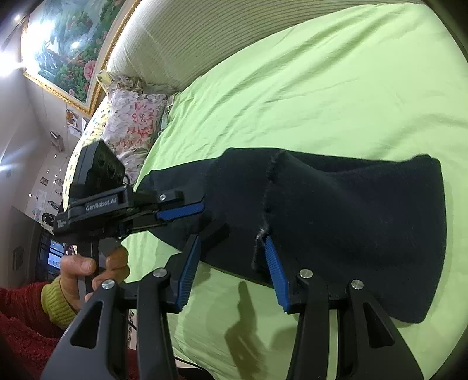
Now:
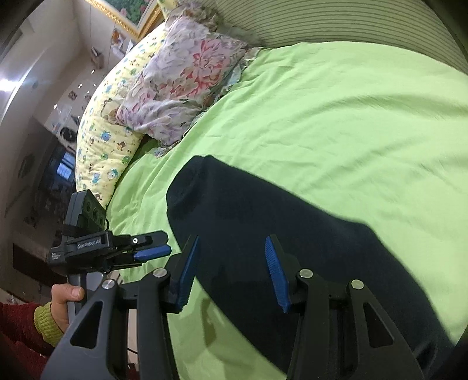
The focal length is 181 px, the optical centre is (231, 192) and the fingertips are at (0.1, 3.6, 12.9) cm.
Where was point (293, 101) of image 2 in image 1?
[195, 120]
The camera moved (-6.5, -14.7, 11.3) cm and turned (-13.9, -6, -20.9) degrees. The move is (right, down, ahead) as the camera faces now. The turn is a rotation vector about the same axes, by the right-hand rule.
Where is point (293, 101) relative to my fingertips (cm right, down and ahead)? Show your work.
Match in image 1: (195, 120)
Lens distortion: large, but it has little effect on this depth
With the camera's turn undone = (195, 120) rotated by (13.9, 6, 20.9) degrees = (251, 58)
Disparity in y = 58 − 101 = -43 px
Pixels from centre = 58 − 192 = -134 px
Depth = (focal length × move down − pixels from centre × move ahead) / disparity = (181 × (-14.7) − (-134) × 11.3) / (-43) = (-2660.7 − (-1514.2)) / (-43) = -1146.5 / (-43) = 26.7 cm
Right of the camera ≈ 10.5 cm
Down from the camera ≈ -15.5 cm
Offset = (right, down, depth) − fingertips = (10.5, -15.5, 26.7) − (0.1, 3.6, 12.9) = (10.4, -19.1, 13.8) cm
Between the fingers? no
